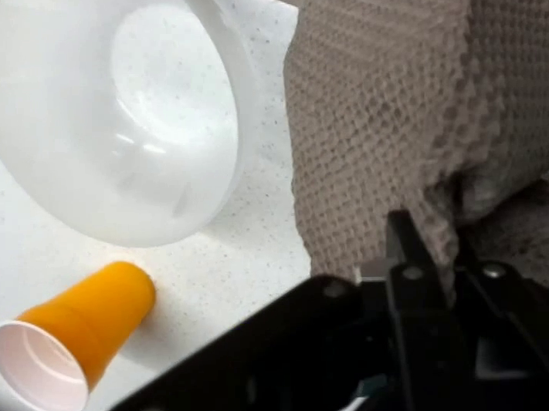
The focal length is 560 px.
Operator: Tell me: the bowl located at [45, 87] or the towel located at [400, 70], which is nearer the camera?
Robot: The towel
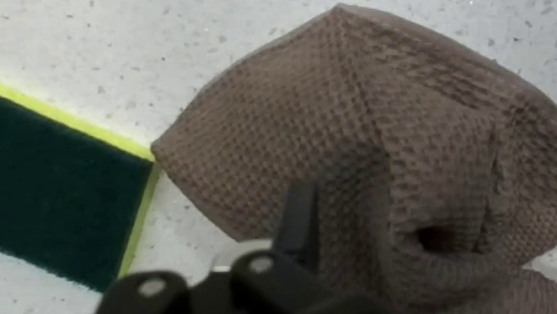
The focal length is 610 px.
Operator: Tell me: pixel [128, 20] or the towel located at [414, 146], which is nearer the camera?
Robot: The towel located at [414, 146]
